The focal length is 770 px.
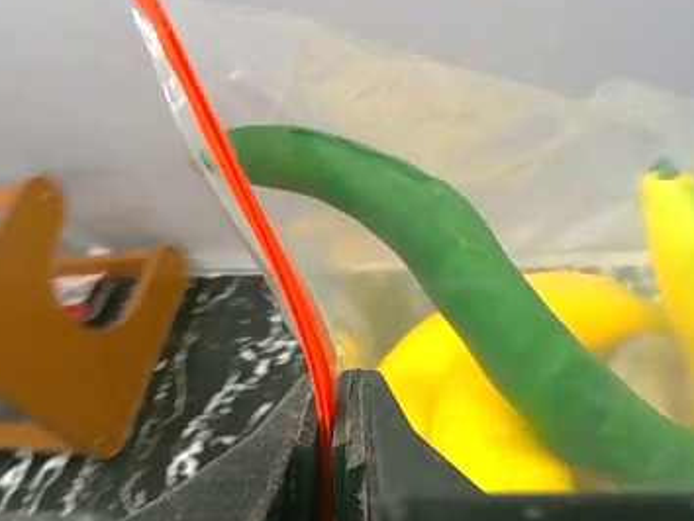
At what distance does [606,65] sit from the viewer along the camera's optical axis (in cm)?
42.7

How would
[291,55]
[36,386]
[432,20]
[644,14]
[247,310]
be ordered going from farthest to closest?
[247,310] > [36,386] > [291,55] > [432,20] > [644,14]

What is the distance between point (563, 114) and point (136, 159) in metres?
0.332

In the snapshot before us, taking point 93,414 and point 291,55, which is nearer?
point 291,55

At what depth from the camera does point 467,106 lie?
1.546 feet

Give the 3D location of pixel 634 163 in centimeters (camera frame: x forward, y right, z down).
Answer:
(47.1, 17.7, -6.0)

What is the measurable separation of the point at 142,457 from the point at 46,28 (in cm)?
31.2

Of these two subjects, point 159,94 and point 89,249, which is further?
point 89,249

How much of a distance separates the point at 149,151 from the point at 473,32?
0.280 metres

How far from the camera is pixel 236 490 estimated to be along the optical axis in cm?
8.4

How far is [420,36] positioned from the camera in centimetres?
44.8

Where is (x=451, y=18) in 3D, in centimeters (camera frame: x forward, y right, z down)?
(43.2, 5.8, -13.4)

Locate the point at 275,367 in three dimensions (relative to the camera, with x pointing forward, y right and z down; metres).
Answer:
(0.580, -0.053, 0.081)

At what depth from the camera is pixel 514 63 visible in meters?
0.443

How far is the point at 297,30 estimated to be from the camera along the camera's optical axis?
46.9cm

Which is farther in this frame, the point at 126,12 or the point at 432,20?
the point at 126,12

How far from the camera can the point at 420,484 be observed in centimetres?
8.5

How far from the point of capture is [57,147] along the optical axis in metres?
0.628

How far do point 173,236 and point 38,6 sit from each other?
0.228 m

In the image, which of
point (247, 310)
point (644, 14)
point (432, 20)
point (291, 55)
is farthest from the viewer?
point (247, 310)

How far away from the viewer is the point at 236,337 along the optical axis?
615 mm

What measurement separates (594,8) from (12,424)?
533 millimetres

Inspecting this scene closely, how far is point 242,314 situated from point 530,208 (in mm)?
256
